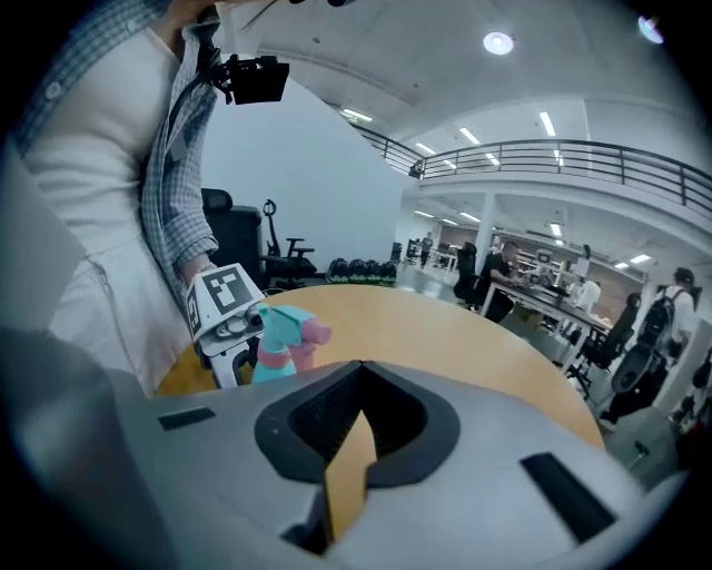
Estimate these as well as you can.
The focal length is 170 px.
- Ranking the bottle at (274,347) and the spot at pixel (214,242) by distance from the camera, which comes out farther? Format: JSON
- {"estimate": "spot at pixel (214,242)"}
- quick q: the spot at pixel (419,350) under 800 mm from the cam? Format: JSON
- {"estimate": true}
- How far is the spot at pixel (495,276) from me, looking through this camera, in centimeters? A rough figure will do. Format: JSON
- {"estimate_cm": 205}
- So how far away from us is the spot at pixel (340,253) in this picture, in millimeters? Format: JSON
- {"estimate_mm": 3149}
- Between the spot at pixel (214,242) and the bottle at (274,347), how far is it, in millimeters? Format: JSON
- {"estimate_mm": 232}
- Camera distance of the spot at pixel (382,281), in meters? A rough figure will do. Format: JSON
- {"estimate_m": 3.52}
